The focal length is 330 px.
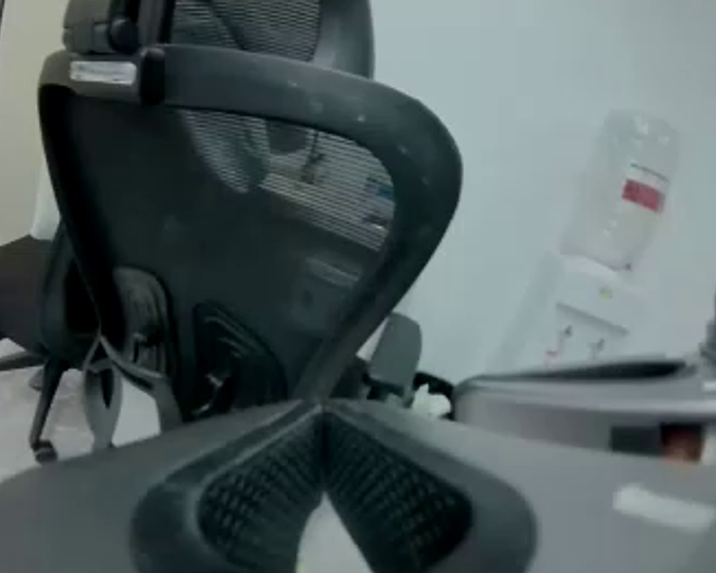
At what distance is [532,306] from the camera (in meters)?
0.907

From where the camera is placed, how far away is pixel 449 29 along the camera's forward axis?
32.07 inches

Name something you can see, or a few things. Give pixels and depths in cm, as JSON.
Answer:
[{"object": "dispenser", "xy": [602, 273], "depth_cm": 83.5}]

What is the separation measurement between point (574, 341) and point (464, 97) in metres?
0.787

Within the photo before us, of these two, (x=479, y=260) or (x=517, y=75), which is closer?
(x=517, y=75)

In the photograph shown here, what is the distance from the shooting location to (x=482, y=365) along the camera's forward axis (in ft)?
3.984

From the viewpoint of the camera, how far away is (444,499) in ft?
0.225

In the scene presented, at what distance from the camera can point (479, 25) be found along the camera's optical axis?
2.558 feet

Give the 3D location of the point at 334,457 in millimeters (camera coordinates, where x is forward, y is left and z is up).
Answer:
(105, 6, -57)

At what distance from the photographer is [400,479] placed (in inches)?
3.17

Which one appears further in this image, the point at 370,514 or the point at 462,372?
the point at 462,372

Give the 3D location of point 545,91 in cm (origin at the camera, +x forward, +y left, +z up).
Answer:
(79.8, -55.3, 53.2)

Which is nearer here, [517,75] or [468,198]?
[517,75]

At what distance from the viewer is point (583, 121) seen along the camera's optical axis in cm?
79.0

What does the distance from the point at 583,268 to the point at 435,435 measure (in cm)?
95.7

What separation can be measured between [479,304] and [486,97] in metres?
0.673

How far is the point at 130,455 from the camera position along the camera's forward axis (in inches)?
2.60

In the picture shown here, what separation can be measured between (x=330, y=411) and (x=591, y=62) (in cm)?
111.0
